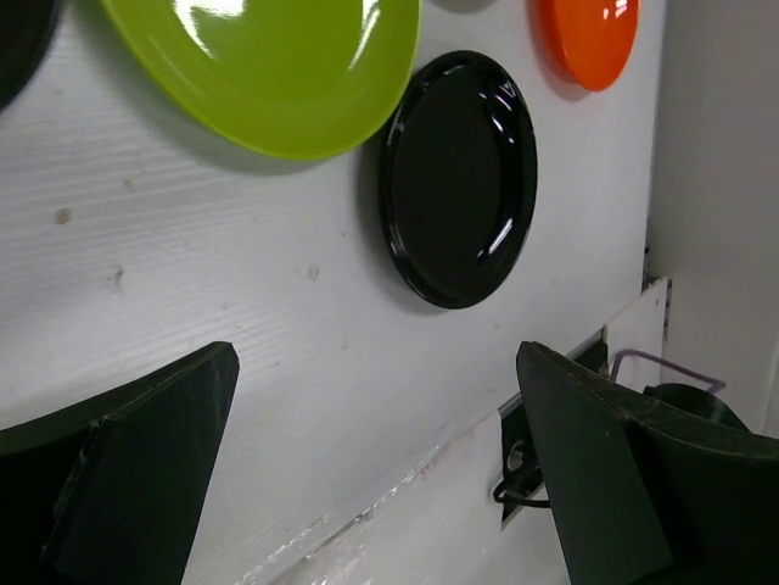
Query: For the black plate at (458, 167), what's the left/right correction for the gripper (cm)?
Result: 4.7 cm right.
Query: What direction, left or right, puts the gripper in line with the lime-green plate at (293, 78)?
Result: Left.
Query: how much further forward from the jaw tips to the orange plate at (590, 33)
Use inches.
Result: Approximately 12.4 in.
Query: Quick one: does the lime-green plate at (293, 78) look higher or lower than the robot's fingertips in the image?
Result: Higher.
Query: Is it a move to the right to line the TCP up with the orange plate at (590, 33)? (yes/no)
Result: Yes.
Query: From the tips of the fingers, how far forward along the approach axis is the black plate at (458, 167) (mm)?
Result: Approximately 166 mm.
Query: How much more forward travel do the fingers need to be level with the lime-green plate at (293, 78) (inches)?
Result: Approximately 4.8 in.
